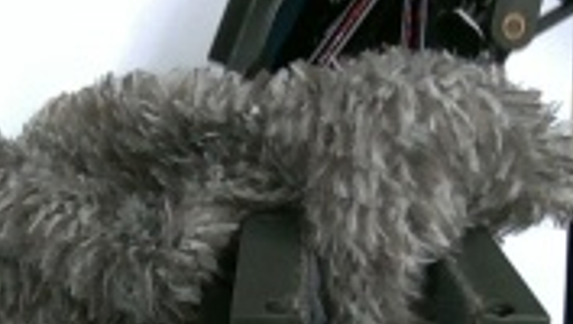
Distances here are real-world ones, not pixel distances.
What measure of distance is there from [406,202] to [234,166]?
0.081 ft

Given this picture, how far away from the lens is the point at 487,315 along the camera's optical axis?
0.234 feet

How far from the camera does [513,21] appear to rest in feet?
0.486

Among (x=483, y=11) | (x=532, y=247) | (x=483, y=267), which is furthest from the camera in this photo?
(x=532, y=247)

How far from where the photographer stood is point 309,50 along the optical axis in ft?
0.542

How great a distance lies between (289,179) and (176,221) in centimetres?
1.6

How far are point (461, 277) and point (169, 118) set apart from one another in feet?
0.148

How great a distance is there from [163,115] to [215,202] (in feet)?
0.048

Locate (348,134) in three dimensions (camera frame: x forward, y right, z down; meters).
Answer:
(0.087, 0.008, -0.003)

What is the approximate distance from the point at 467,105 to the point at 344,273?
26 mm

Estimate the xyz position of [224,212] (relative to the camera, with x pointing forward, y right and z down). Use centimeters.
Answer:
(9.4, -0.8, 0.7)

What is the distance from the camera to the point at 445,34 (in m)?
0.157

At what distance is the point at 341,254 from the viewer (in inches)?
3.30

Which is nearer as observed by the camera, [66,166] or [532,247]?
[66,166]

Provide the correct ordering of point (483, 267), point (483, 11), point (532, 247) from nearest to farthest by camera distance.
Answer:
point (483, 267), point (483, 11), point (532, 247)

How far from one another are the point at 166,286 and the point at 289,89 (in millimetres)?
31

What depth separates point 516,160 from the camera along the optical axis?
0.088 m

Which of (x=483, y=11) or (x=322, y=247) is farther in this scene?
(x=483, y=11)

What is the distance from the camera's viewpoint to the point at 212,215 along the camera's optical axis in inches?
3.69

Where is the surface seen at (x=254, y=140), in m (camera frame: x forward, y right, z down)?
(0.095, -0.004, -0.003)

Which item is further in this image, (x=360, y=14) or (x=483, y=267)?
(x=360, y=14)

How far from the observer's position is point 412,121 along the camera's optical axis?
86mm

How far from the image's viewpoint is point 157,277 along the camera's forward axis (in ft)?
0.298
